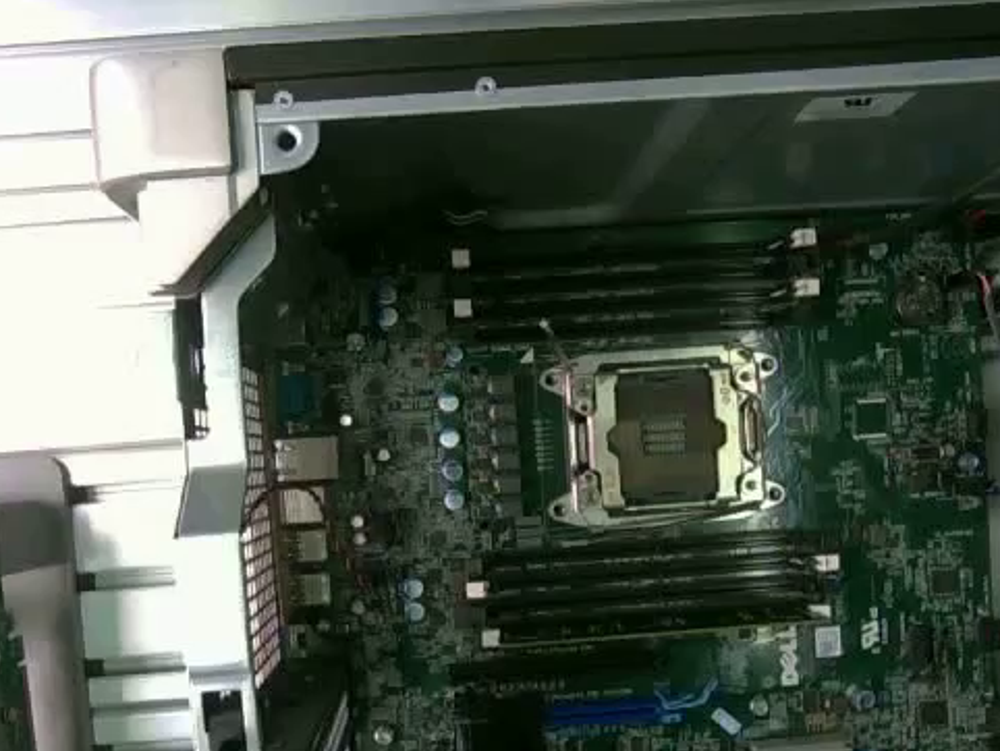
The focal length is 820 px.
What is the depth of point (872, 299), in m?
0.353
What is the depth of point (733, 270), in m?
0.348
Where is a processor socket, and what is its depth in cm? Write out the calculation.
Location: (664, 444)
Edges: (566, 443), (763, 429)
Size in the image = √((763 - 566)² + (443 - 429)²) = 197 px
Real size ≈ 8.5 cm
Depth = focal length · real size / size in the image = 820 · 8.5 / 197 = 35.4 cm
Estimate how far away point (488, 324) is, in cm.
34.6
